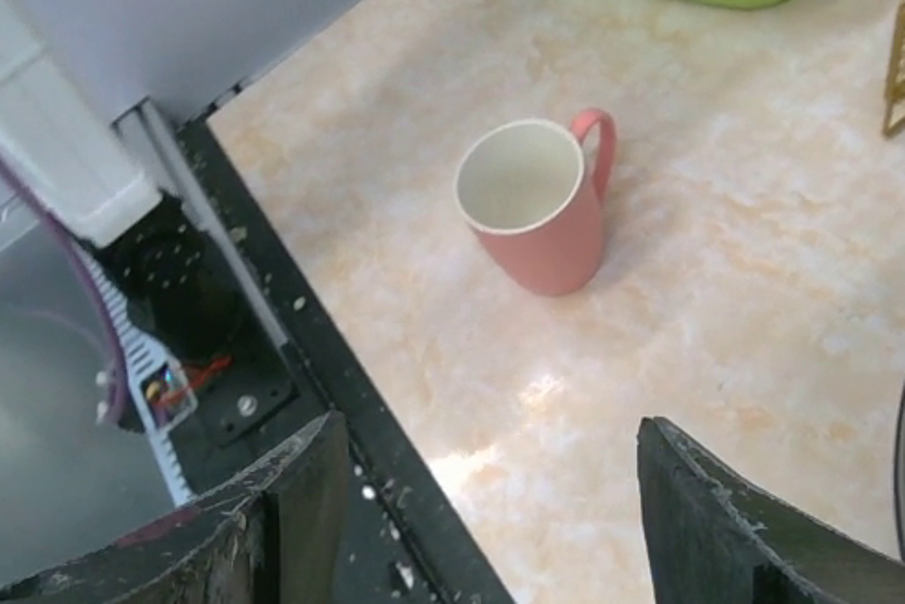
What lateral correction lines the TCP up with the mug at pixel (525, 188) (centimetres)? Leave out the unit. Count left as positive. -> -1.3
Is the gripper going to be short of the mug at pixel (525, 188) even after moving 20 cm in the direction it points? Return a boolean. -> True
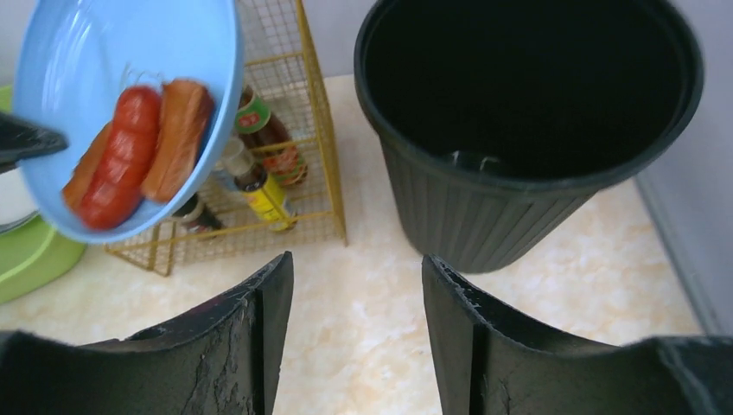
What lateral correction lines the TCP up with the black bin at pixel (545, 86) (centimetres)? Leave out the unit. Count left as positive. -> -19.2
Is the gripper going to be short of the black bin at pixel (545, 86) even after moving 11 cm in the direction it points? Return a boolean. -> True
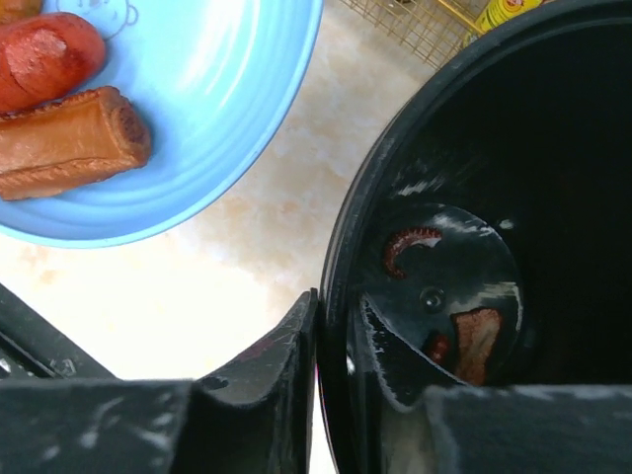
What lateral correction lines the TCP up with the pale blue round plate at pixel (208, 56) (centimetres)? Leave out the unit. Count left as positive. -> 4.8
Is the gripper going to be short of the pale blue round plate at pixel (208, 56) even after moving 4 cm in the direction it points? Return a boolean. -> True
